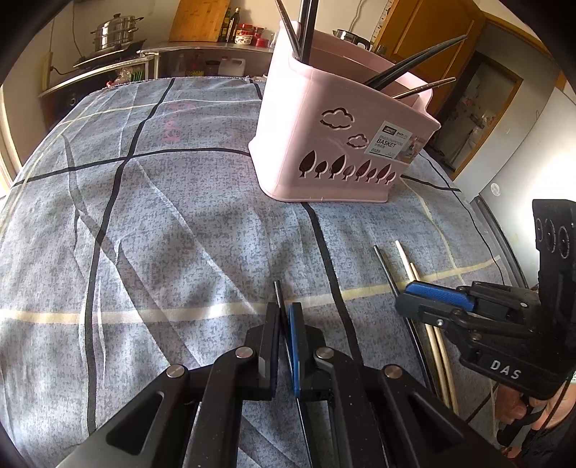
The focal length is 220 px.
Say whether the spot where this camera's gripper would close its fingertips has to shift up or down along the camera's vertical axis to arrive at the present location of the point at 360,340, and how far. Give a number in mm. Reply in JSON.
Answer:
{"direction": "down", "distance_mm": 23}

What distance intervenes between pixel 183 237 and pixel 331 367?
0.381ft

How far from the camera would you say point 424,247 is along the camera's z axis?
20.0cm

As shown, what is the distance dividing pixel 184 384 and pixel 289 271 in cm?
9.6

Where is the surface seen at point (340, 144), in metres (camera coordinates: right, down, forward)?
(0.041, -0.080, 0.148)

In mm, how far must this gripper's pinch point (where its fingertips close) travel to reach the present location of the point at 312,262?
41

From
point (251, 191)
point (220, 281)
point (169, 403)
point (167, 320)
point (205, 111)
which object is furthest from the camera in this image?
point (205, 111)

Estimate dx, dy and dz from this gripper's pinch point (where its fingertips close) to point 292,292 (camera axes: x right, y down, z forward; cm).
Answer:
(0.4, -1.0, 0.5)

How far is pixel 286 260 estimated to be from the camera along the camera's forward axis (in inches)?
5.77

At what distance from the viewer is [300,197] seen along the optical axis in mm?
184

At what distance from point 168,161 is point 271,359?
0.598 ft

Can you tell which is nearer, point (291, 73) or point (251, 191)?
point (291, 73)

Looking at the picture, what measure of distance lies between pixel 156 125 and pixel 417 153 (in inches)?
11.14

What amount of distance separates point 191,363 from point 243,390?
0.154ft

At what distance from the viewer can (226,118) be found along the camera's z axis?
0.227 m

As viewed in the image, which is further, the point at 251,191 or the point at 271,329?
the point at 251,191

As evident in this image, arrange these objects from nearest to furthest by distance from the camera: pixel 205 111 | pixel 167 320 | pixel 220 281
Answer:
pixel 167 320
pixel 220 281
pixel 205 111

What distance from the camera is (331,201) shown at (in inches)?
7.66

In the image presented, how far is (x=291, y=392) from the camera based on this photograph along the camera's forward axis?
0.103m

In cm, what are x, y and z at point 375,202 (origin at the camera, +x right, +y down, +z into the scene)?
(9.4, -5.2, 21.4)

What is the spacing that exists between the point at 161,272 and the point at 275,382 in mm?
92

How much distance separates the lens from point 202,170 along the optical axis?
17.3 centimetres

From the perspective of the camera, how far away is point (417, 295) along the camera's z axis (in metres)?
0.138

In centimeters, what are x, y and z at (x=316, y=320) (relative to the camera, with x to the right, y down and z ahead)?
(1.9, 4.2, 13.0)

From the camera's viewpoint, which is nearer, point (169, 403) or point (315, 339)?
point (169, 403)

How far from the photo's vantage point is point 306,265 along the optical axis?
0.150 meters

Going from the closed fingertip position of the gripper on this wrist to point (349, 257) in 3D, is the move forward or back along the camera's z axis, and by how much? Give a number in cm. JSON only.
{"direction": "forward", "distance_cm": 3.3}
